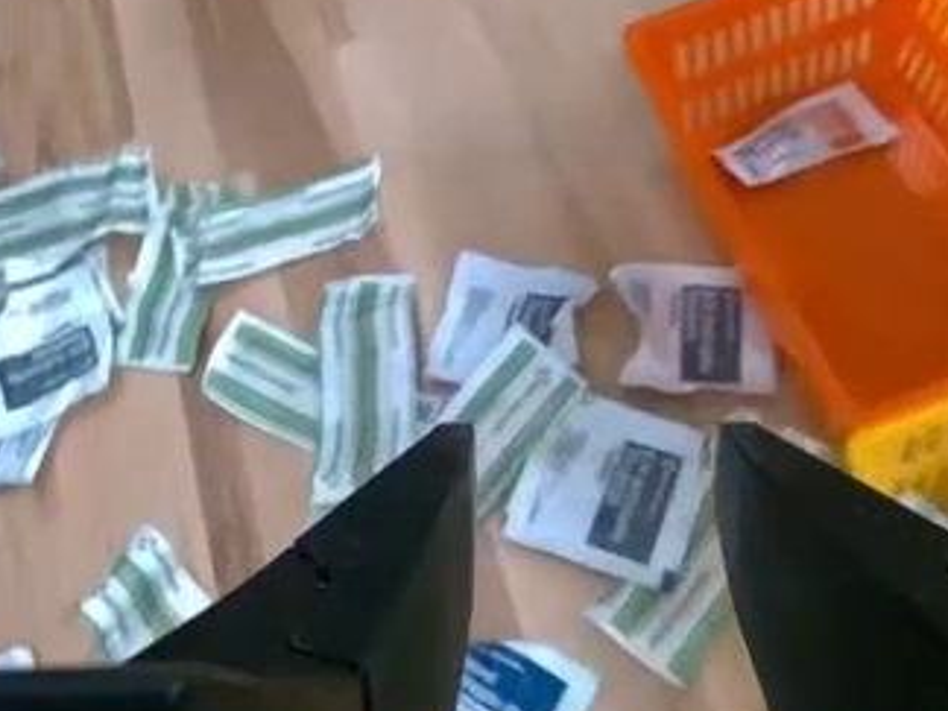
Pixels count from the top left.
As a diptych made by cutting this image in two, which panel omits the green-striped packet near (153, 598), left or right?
right

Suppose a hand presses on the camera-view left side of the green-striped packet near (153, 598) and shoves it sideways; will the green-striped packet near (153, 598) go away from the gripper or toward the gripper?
toward the gripper

